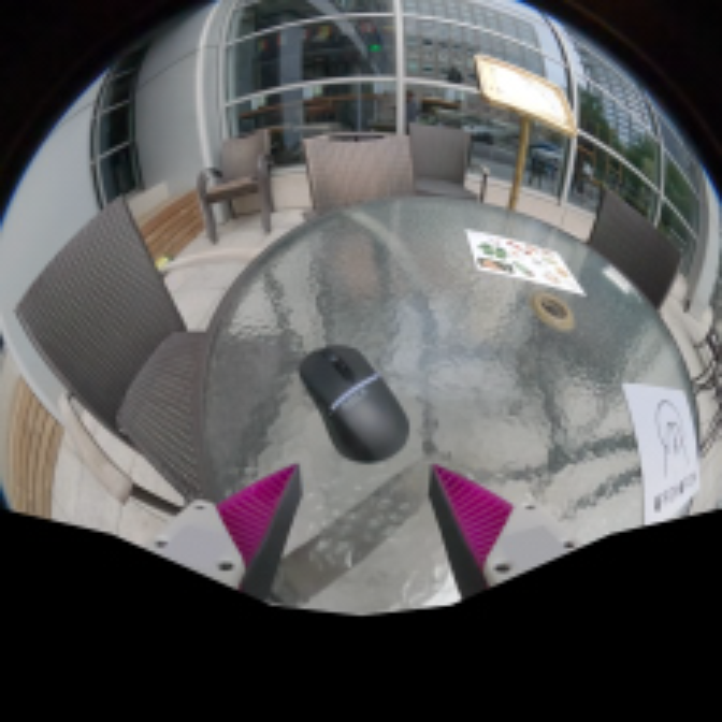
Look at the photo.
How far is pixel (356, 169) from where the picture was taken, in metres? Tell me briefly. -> Looks like 1.029 m.
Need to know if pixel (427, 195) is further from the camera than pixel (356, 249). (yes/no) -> Yes
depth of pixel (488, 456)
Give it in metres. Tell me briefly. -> Estimated at 0.210 m.
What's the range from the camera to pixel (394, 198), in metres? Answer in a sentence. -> I'd say 0.598 m.
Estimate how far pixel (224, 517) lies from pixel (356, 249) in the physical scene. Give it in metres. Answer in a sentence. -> My estimate is 0.415 m.
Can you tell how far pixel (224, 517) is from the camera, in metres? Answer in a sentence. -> The camera is 0.091 m from pixel (224, 517).
